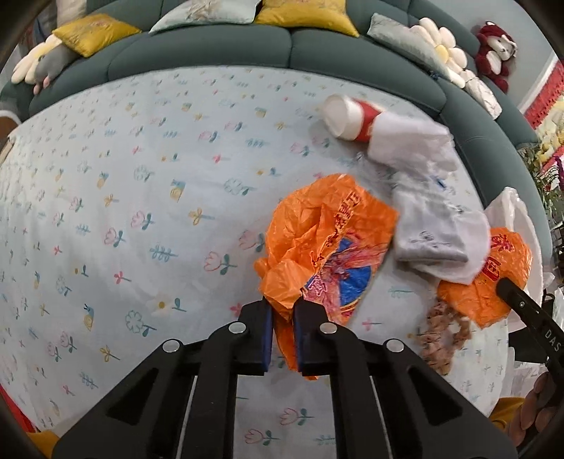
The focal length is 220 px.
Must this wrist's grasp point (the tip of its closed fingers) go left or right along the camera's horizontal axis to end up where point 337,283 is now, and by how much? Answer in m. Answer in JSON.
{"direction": "right", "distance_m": 0.038}

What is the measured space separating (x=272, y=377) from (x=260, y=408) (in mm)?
26

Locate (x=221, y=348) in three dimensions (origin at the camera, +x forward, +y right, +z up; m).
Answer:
(0.066, -0.021, -0.041)

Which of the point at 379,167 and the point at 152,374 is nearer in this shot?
the point at 152,374

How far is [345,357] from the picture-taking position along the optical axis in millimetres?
62

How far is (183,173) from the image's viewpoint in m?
0.18

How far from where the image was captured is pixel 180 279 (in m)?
0.14

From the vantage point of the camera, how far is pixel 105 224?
5.77 inches

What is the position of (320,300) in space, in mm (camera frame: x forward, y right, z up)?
(138, 25, -47)

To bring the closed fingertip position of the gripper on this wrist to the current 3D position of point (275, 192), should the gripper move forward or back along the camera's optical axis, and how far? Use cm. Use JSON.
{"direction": "forward", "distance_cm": 5.4}

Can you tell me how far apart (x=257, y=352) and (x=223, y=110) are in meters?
0.25

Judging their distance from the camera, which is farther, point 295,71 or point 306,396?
point 295,71

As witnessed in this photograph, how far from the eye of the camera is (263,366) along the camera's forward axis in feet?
0.22

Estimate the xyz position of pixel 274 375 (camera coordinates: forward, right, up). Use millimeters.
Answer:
(123, -6, -98)

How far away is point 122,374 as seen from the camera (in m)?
0.10

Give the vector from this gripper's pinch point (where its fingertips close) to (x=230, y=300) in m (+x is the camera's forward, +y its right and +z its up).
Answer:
(0.011, -0.036, -0.014)

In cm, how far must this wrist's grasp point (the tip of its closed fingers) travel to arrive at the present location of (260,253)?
3.8

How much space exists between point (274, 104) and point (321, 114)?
0.201 ft

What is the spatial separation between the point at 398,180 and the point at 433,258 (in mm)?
85

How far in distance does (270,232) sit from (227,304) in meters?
0.06

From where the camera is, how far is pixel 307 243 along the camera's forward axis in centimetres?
13.3

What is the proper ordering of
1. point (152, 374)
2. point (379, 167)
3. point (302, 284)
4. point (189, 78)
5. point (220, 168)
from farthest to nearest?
point (189, 78) > point (379, 167) > point (220, 168) > point (302, 284) > point (152, 374)

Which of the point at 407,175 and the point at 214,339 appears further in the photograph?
the point at 407,175

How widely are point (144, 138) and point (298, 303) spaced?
0.767 feet

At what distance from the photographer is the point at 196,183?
17.8 cm

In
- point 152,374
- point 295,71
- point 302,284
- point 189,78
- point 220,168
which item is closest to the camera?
point 152,374

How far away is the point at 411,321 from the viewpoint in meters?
0.15
